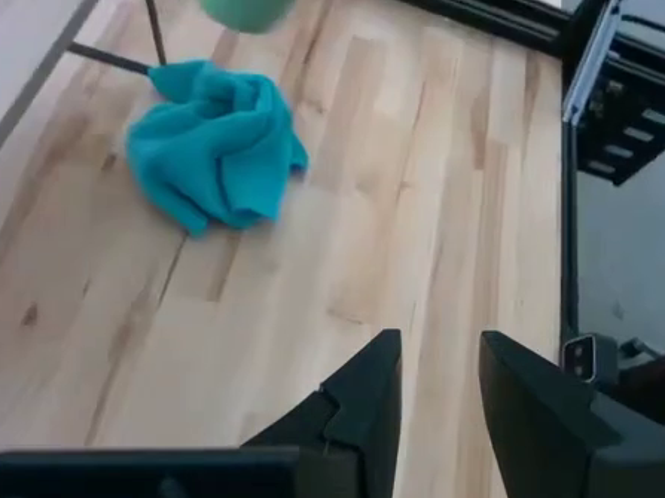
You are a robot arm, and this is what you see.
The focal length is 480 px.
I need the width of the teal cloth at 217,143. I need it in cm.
Approx. 14.9 centimeters
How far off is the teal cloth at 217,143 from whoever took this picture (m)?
Approx. 0.399 meters
